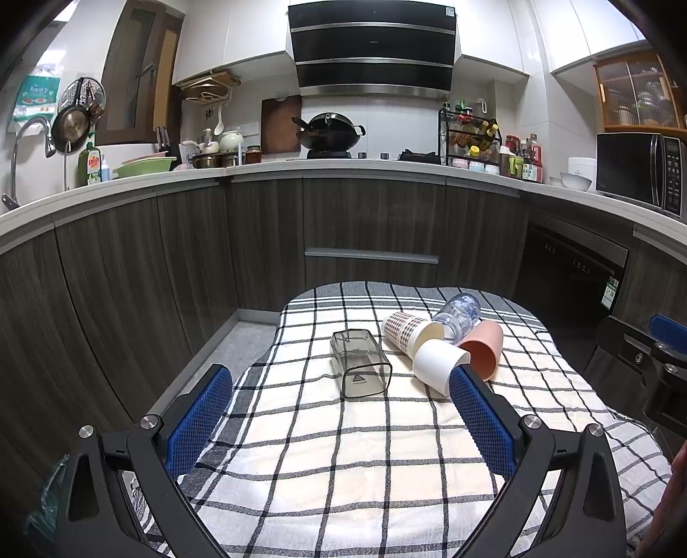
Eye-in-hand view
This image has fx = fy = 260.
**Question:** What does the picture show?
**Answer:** A gripper with blue pads reaches toward several cups and a clear bottle on a cloth-covered surface in a kitchen.

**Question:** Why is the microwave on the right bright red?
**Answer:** The microwave on the right is black, not red.

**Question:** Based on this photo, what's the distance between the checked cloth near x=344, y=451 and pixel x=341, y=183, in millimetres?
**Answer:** 977

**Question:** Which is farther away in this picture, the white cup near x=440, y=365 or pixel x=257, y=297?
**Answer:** pixel x=257, y=297

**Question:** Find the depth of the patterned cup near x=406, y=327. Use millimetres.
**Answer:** 399

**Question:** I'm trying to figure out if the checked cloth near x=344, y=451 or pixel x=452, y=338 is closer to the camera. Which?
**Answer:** checked cloth near x=344, y=451

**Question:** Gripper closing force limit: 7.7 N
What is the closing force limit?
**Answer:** The gripper's closing force limit is 7.7 N.

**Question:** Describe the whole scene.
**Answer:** This is a kitchen with dark wood-look lower cabinets, a pale countertop and a black range hood above a wok. In front, a checked cloth covers a surface where cups and a clear bottle lie on their sides. Dark gripper fingers with blue pads show at the bottom of the view.

